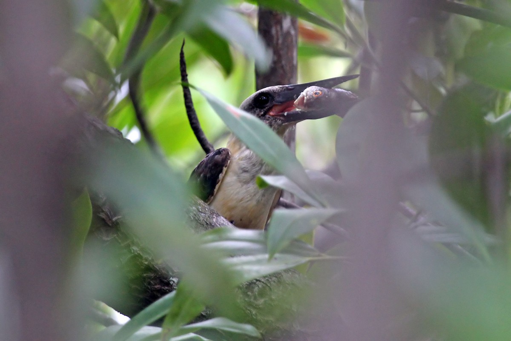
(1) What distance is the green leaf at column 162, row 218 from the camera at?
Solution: 370 millimeters
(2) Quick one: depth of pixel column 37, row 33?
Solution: 347 millimeters
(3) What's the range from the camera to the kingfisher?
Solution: 741 millimeters
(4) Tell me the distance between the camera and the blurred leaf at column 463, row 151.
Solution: 483 millimeters
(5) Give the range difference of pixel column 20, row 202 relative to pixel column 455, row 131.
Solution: -137 millimeters
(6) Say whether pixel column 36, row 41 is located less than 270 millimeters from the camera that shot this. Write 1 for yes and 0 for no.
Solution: 0
